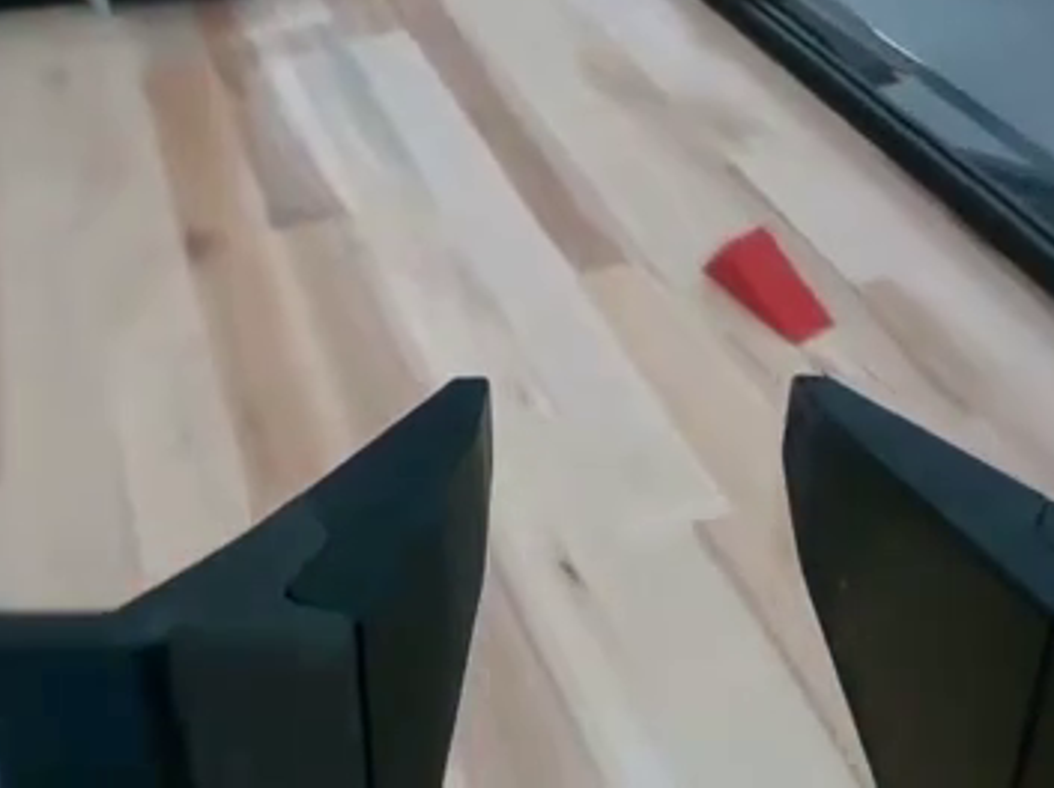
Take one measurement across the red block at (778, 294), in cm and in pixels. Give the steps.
Physical size ~ 6.0 cm
Edges: (729, 245), (817, 334)
Size in the image = sqrt((817 - 729)**2 + (334 - 245)**2) = 125 px
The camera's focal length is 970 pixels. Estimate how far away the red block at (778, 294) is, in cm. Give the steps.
Distance = focal length * physical size / size in the image = 970 * 6.0 / 125 = 46.6 cm
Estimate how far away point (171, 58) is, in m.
0.622
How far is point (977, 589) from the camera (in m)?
0.066
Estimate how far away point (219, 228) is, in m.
0.497
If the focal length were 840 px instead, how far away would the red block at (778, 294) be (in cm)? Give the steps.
Distance = focal length * physical size / size in the image = 840 * 6.0 / 125 = 40.3 cm
